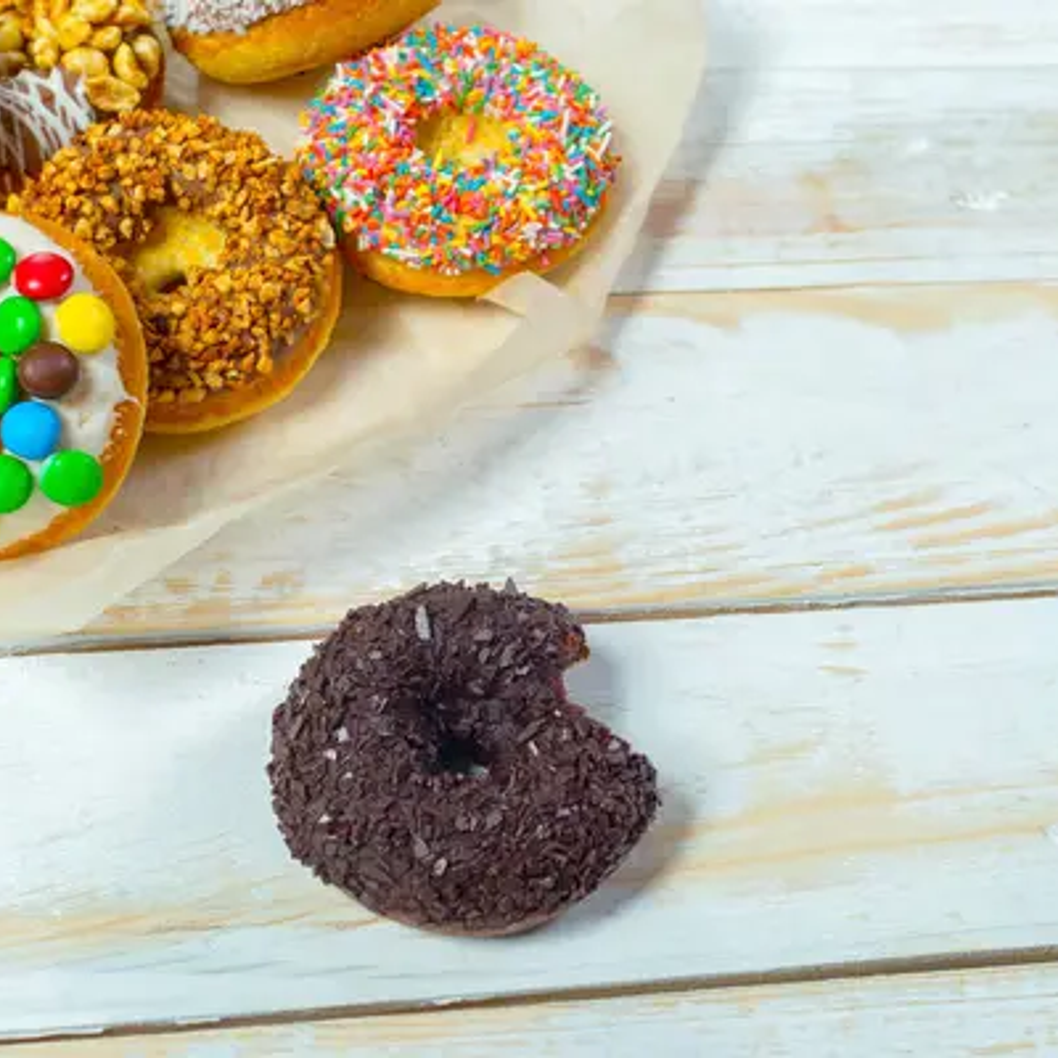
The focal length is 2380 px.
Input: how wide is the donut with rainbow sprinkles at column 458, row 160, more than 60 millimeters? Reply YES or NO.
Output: YES
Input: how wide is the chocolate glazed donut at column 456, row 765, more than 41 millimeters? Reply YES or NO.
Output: YES
